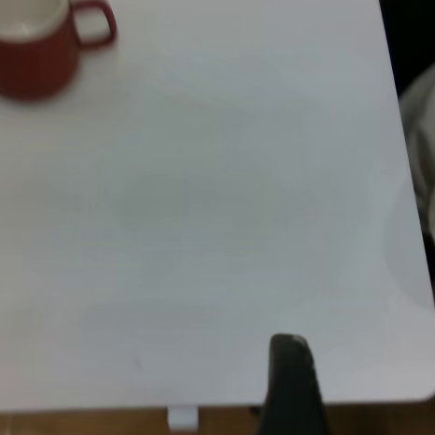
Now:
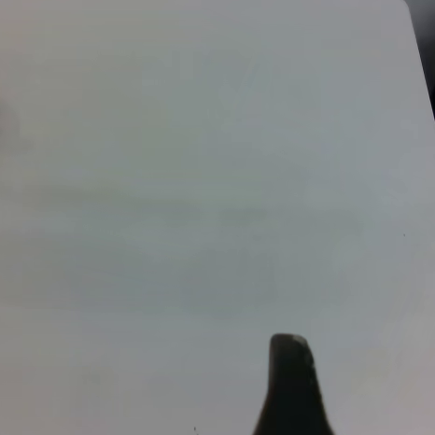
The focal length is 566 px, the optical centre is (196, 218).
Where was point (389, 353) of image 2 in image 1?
[325, 276]
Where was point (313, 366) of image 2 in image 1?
on the gripper
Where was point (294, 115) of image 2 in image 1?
[229, 24]
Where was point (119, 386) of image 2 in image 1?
[51, 329]
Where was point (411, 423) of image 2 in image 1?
[345, 343]
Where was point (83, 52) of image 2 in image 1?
out of view
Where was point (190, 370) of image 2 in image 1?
[126, 306]
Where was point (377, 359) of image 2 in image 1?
[313, 283]
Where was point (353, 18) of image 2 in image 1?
out of view
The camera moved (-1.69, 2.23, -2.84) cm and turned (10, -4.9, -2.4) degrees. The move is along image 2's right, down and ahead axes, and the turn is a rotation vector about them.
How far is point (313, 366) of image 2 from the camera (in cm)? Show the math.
Match in image 1: it moves with the camera, so can't triangulate
Depth by eye: about 46.8 cm
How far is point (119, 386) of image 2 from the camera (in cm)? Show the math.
Match in image 1: (51, 329)
Lens distortion: small
Corrected for the turn = (51, 329) rotated by (-10, 4.9, 2.4) degrees = (89, 428)
Parallax in y = 428 - 386 = 42 px
Pixels from centre = 428 - 218 = 210 px
Depth = (focal length * move down - pixels from centre * move ahead) / parallax = (566 * 2.23 - 210 * (-2.84)) / 42 = (1262.18 - (-596.4)) / 42 = 1858.58 / 42 = 44.3 cm
